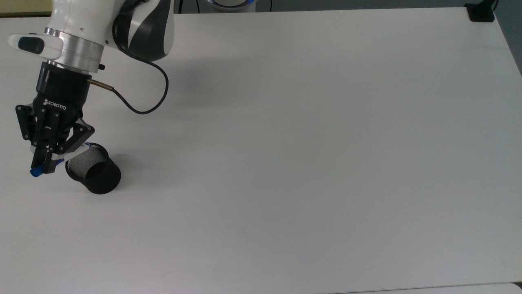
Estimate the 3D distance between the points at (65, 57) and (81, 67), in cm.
3.1
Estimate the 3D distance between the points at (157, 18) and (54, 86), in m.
0.205
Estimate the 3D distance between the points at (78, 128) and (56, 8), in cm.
18.4
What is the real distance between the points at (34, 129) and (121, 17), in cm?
23.7
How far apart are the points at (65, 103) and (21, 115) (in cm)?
8.2
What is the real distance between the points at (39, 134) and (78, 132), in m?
0.067
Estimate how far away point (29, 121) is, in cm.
60.7
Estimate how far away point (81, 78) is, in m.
0.580
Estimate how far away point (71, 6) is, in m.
0.545
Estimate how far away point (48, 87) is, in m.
0.562
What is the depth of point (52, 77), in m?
0.561
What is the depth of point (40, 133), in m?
0.593
